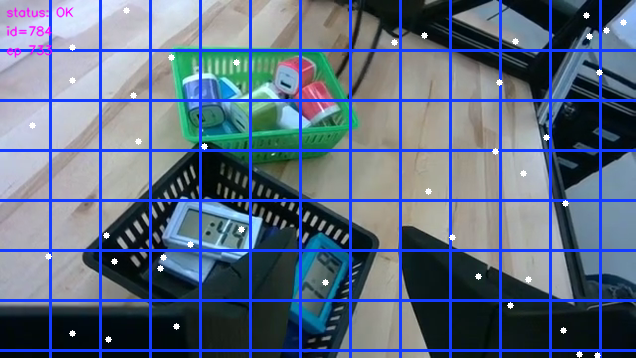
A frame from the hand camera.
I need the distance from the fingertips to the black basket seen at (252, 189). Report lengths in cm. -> roughly 16.9 cm
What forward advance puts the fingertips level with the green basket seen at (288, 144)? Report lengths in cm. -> roughly 19.0 cm
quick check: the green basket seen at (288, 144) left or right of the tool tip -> left
